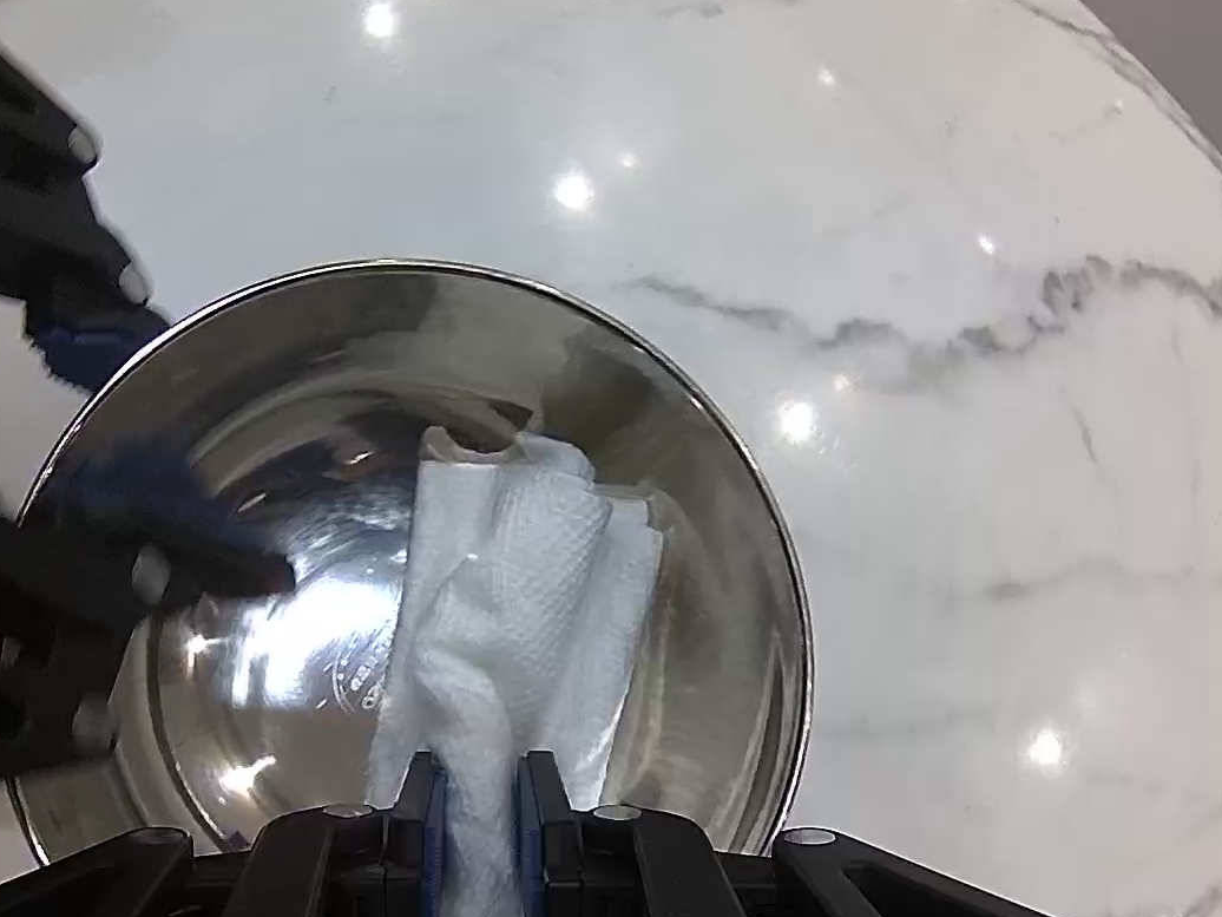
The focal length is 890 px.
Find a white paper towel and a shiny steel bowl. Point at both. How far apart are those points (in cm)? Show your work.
White paper towel: at (527, 565), depth ≈ 14.2 cm
Shiny steel bowl: at (304, 390), depth ≈ 14.5 cm
Offset across the image ≈ 4.8 cm
Depth offset = 14.5 - 14.2 = 0.3 cm
Distance = √(offset across the image² + depth offset²) = √(4.8² + 0.3²) = 4.8 cm
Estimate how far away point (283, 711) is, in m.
0.19
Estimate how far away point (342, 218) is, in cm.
22.0
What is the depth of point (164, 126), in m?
0.22
